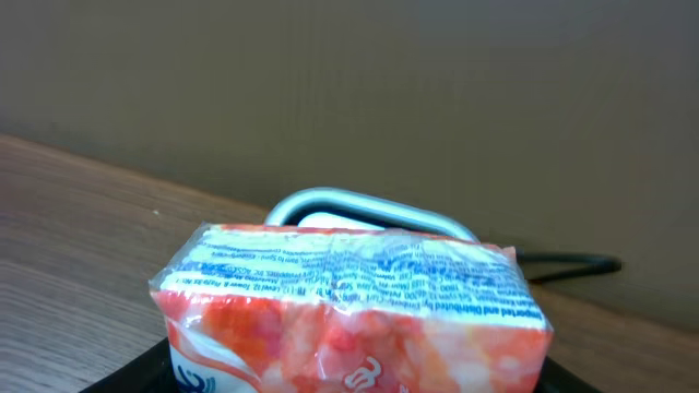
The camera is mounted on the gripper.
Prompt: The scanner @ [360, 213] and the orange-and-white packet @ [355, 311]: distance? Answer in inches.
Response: 3.5

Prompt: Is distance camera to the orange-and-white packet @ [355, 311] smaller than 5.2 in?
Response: Yes.

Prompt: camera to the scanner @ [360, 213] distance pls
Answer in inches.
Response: 5.9

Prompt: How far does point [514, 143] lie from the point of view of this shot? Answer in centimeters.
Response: 19.5

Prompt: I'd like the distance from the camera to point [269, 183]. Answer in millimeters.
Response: 271

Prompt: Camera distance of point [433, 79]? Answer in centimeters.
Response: 18.8

